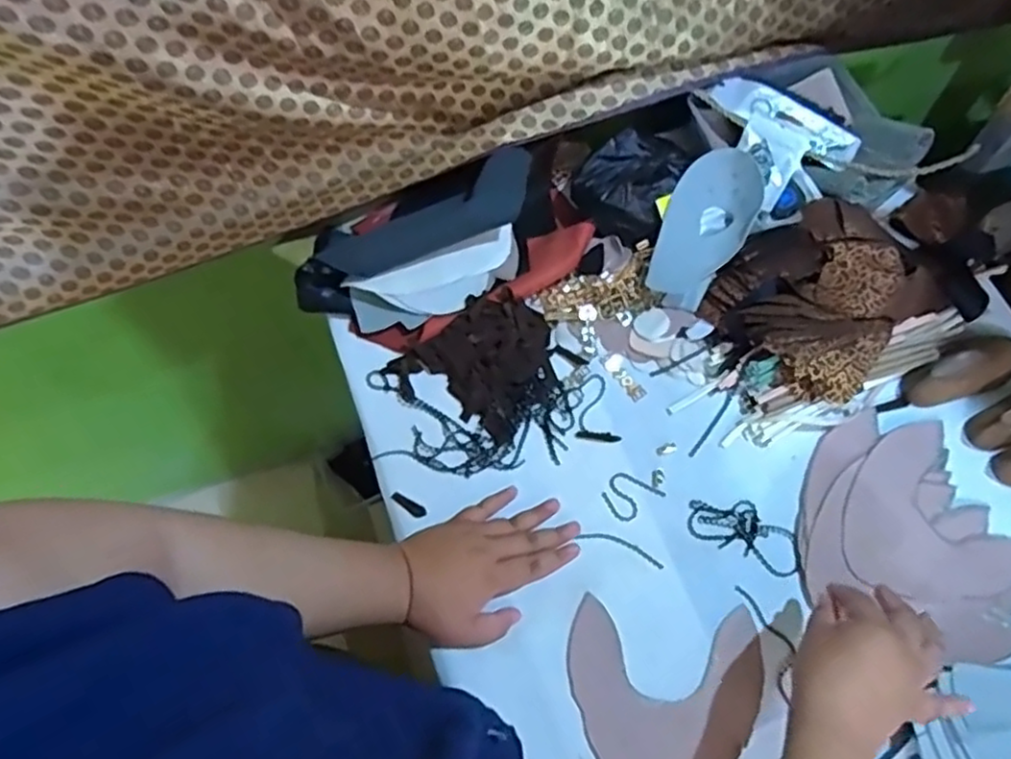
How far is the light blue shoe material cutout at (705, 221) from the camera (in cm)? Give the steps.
Edges: (738, 149), (667, 294)
Physical size ~ 16.5 cm
Size in pixels = sqrt((738 - 667)**2 + (294 - 149)**2) = 161 px
Focal length ~ 690 px
Depth = focal length * physical size / size in pixels = 690 * 16.5 / 161 = 70.7 cm
